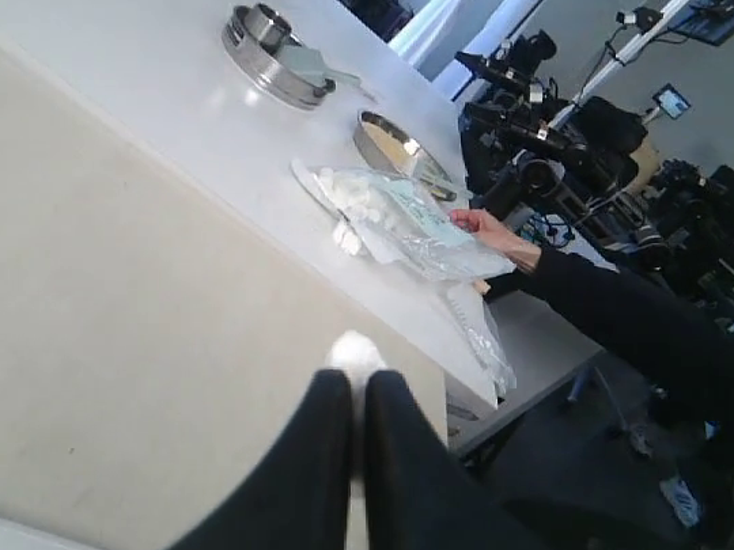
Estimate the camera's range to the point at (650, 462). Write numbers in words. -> Two hundred ninety-nine centimetres
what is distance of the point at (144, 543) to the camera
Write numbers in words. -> Thirty-nine centimetres
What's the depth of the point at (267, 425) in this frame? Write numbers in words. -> Fifty-two centimetres
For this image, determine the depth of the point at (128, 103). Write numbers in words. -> Seventy-two centimetres
